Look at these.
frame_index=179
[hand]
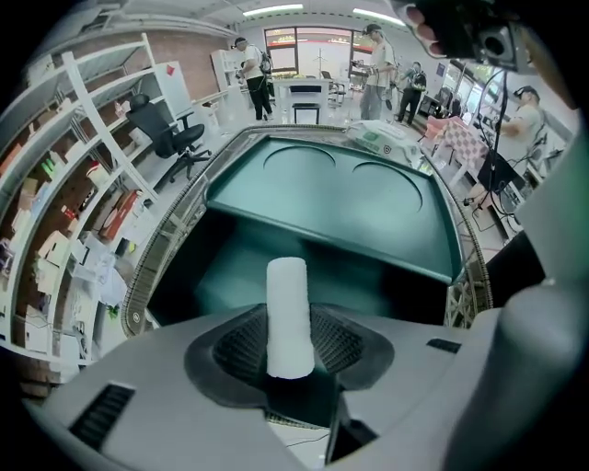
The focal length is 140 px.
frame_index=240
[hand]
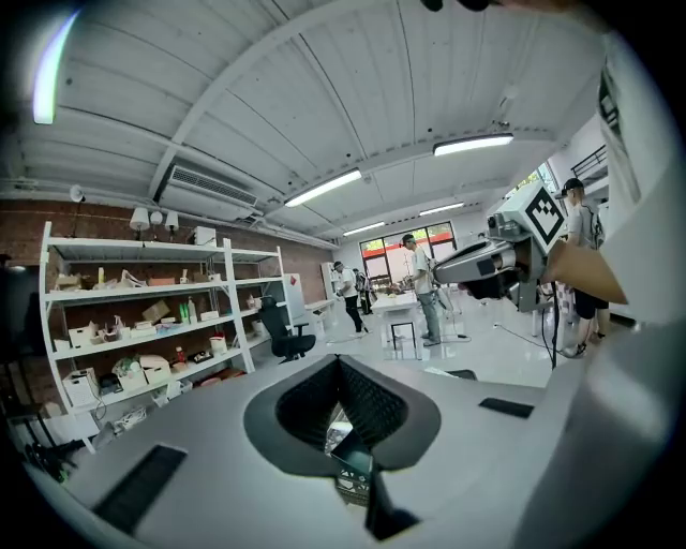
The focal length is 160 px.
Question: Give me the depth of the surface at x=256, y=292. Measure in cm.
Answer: Roughly 275.5 cm

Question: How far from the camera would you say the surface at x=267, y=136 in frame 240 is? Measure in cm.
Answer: Roughly 134.3 cm

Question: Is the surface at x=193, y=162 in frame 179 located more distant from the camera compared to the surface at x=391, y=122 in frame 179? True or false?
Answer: False

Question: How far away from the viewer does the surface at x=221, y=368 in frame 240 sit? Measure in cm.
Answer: Roughly 181.9 cm

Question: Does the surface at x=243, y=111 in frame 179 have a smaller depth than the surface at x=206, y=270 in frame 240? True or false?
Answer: False

